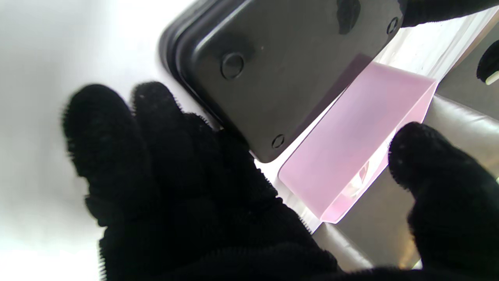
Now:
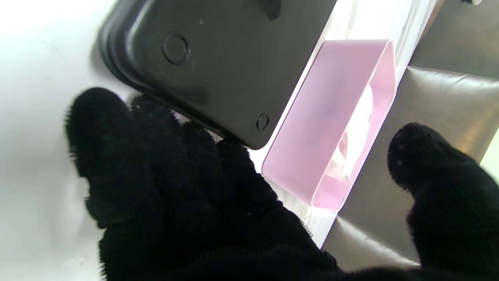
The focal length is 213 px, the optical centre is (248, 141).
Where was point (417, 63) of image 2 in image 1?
[441, 92]
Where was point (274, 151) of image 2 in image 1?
[292, 159]
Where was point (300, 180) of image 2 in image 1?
[313, 195]
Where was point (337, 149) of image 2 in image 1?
[358, 174]
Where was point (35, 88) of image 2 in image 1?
[103, 77]
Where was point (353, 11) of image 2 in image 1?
[403, 35]
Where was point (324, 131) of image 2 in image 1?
[348, 154]
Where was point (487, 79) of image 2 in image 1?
out of view
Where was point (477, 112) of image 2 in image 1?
[485, 156]
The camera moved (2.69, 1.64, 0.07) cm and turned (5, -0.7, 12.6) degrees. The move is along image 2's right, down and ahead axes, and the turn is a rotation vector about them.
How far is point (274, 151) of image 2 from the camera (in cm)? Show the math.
In image 1: (292, 159)
Lens distortion: small
Without the rotation = (292, 159) rotated by (-5, 0.7, -12.6) degrees = (300, 167)
Disparity in x = 300 - 274 = 26 px
Pixels from centre = 300 - 248 = 52 px
Depth = (focal length × move right - pixels from centre × move ahead) / disparity = (213 × 2.69 - 52 × 0.07) / 26 = (572.97 - 3.64) / 26 = 569.33 / 26 = 21.9 cm
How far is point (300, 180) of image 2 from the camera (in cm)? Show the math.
In image 1: (313, 195)
Lens distortion: small
Without the rotation = (313, 195) rotated by (-5, 0.7, -12.6) degrees = (330, 199)
Disparity in x = 330 - 300 = 30 px
Pixels from centre = 330 - 248 = 82 px
Depth = (focal length × move right - pixels from centre × move ahead) / disparity = (213 × 2.69 - 82 × 0.07) / 30 = (572.97 - 5.74) / 30 = 567.23 / 30 = 18.9 cm
